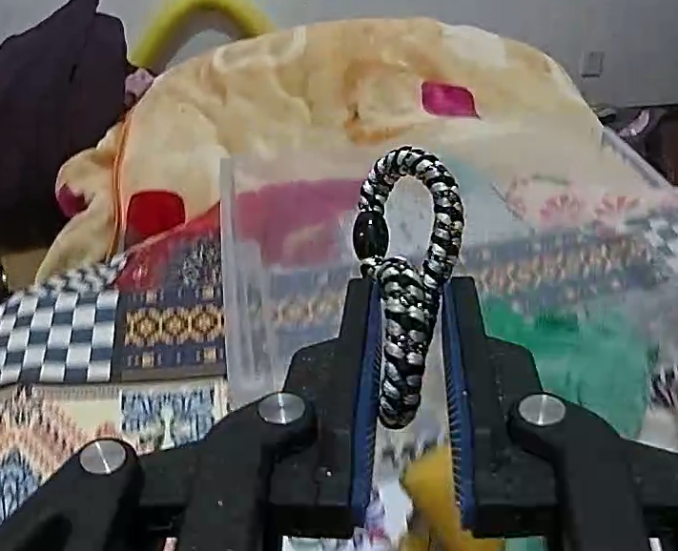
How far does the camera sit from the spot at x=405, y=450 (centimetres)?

About 27.7 cm.

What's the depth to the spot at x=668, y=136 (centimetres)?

About 188.9 cm.

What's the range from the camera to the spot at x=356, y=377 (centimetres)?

About 8.8 cm.

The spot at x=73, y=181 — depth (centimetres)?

About 68.8 cm.

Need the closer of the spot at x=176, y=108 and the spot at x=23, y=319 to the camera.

The spot at x=23, y=319.

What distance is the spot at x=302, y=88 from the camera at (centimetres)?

About 81.5 cm.

